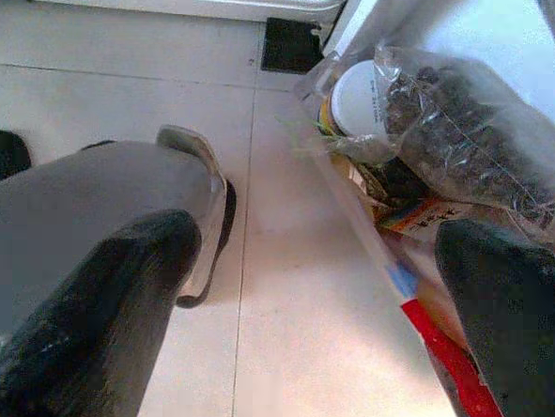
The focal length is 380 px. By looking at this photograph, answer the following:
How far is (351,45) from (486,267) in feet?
1.119

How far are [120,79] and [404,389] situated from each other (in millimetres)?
623

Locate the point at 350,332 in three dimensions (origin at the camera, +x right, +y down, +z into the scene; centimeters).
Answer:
(10.9, 18.4, 56.4)

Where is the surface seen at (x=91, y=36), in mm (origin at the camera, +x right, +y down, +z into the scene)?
(-269, -249, 549)

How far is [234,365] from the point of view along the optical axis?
0.566 meters

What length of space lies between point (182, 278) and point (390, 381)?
1.842ft

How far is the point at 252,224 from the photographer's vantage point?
0.577 metres

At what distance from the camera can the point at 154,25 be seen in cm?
55.1

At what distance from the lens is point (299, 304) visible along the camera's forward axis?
0.566 metres

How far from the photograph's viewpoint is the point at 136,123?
563mm

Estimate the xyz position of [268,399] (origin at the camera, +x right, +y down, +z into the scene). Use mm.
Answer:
(-14, 285, 568)

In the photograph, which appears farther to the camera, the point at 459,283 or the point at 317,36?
the point at 317,36

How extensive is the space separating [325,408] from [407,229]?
38.2cm

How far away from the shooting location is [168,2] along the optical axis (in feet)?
1.792

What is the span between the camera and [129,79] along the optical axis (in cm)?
55.7

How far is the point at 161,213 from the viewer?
9.7 centimetres

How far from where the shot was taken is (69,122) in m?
0.557

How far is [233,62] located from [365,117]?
1.006 ft

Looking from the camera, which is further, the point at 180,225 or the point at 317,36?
the point at 317,36

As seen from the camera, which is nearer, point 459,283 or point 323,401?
point 459,283

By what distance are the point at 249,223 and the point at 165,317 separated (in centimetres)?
48.8
